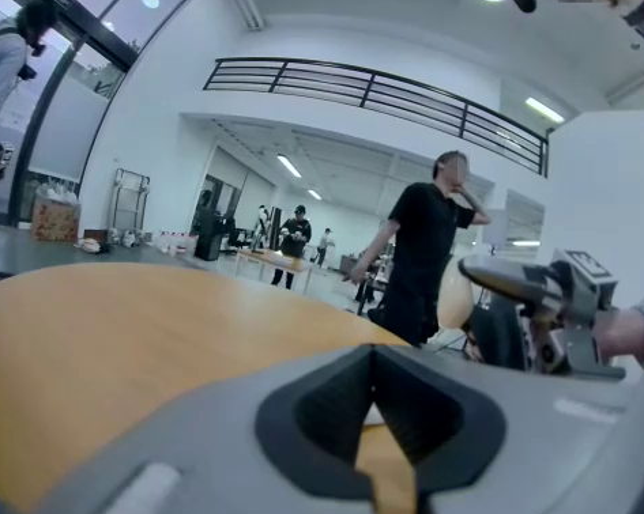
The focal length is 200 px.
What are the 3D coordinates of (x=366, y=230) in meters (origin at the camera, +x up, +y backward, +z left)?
(0.582, -4.377, -0.973)

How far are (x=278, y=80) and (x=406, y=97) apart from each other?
6.336 ft

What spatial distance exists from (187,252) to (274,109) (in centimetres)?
294.7

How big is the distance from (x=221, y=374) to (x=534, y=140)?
416.3 centimetres

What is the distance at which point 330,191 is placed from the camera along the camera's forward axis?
4324 mm

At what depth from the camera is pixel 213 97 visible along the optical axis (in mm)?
2595

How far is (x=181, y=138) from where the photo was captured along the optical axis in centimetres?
292.4

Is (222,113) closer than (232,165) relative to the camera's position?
Yes

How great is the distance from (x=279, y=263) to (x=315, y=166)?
2.517 metres

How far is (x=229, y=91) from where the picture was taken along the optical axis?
254.0 cm

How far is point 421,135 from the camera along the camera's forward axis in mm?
2056

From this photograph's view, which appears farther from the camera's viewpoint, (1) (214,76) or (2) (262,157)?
(2) (262,157)

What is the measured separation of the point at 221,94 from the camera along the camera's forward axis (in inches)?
101.06

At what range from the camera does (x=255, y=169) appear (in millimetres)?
4707

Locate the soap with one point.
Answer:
(455, 299)

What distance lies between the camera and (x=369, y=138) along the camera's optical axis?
2.191 m

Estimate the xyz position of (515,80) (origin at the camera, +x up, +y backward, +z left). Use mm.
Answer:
(3118, -1832, -3212)

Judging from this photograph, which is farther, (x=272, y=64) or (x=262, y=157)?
(x=262, y=157)
